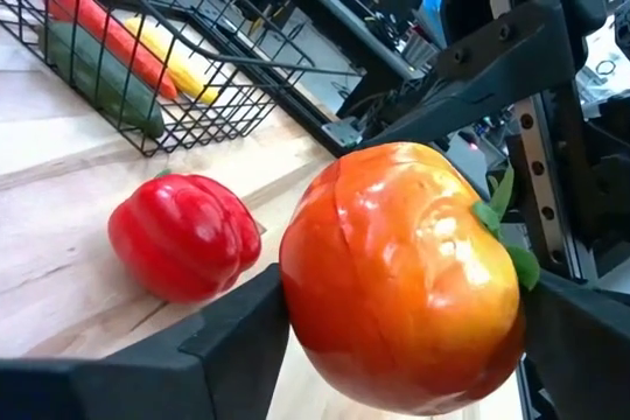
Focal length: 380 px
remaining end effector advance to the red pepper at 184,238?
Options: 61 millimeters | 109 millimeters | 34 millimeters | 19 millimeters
109 millimeters
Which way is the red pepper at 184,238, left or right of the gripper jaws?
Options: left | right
left
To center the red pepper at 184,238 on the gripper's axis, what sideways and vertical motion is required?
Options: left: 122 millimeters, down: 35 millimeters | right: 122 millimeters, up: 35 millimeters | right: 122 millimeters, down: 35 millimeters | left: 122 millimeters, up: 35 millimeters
left: 122 millimeters, down: 35 millimeters
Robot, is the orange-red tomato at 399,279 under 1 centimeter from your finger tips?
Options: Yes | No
No
